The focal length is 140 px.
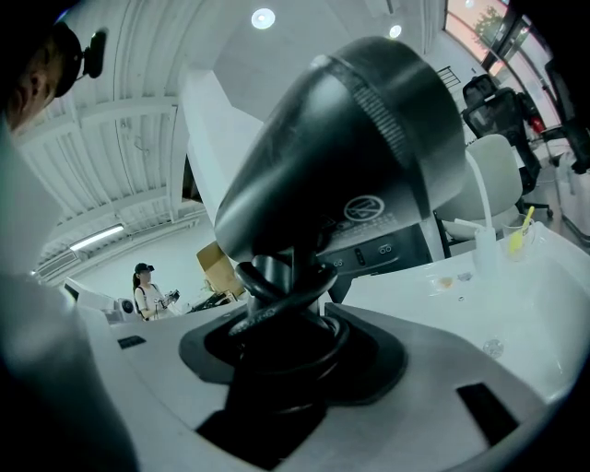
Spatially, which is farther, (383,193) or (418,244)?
(418,244)

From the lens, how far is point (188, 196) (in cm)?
261.4

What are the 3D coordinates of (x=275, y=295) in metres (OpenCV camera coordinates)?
(-0.012, 0.036, 0.078)

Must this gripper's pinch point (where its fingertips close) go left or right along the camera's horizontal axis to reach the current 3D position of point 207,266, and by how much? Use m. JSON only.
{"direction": "left", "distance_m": 0.975}

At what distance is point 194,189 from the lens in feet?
8.402

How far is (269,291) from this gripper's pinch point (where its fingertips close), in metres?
0.034

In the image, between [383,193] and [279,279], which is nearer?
[383,193]

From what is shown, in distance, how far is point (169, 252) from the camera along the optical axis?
9.907 feet

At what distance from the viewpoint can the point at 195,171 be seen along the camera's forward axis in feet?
4.944

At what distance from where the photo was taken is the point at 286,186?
61 millimetres

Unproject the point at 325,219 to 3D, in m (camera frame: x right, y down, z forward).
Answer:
(0.016, -0.007, 0.072)

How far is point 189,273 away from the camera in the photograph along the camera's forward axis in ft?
10.358

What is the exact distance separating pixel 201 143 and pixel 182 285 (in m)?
3.877

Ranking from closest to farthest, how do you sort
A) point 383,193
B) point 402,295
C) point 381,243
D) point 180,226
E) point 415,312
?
point 383,193 → point 415,312 → point 402,295 → point 381,243 → point 180,226

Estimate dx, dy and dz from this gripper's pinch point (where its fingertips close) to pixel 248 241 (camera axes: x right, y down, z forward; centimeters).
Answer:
(-2.6, -4.7, -1.1)

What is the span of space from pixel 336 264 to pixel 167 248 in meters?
4.384

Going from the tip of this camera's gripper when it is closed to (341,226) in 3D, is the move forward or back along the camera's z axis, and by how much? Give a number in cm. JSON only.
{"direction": "back", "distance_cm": 3.1}

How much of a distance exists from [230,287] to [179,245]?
3.029 meters

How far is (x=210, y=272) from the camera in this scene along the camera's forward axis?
1.435m

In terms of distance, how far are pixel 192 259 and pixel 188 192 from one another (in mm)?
1868

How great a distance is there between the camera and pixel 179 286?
2900 mm

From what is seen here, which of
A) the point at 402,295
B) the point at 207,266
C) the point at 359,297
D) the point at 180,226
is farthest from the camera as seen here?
the point at 180,226

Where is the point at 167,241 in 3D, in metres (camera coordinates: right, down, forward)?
(-3.537, 0.222, 3.060)

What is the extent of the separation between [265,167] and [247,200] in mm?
23

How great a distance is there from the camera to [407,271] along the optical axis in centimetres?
39.3

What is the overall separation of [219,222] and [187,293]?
13.960 feet
